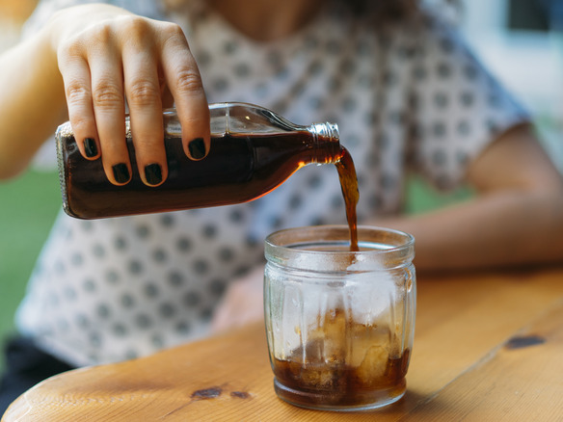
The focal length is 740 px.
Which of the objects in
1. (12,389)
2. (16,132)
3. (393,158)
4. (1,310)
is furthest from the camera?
(1,310)

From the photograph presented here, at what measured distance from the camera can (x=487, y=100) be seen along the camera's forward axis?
1273 mm

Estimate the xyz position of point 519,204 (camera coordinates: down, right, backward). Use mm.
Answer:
(-9, 357, -1120)

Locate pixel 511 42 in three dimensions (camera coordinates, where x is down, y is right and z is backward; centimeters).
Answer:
(-159, 217, -703)

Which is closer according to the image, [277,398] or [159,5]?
[277,398]

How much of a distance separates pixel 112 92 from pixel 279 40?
0.78m

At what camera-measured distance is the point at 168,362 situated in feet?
2.36

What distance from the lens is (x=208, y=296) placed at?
124 cm

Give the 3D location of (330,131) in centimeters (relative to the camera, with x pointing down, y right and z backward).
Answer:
(-7, 4, -64)

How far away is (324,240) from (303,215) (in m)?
0.57

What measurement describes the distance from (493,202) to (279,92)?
414 mm

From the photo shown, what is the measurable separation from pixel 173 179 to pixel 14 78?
295 mm

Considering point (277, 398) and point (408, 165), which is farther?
point (408, 165)

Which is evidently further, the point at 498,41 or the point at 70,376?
the point at 498,41

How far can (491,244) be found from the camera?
1.07 metres

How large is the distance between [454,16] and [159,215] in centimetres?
64

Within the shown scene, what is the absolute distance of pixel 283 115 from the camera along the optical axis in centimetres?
131

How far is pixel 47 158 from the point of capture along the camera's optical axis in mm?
3497

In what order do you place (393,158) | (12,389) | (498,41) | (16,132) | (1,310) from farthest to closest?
(498,41) → (1,310) → (393,158) → (12,389) → (16,132)

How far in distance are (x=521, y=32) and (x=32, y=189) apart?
16.2 ft

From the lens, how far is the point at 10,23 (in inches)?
333

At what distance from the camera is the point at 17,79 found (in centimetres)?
78

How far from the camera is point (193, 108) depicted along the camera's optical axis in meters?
0.58
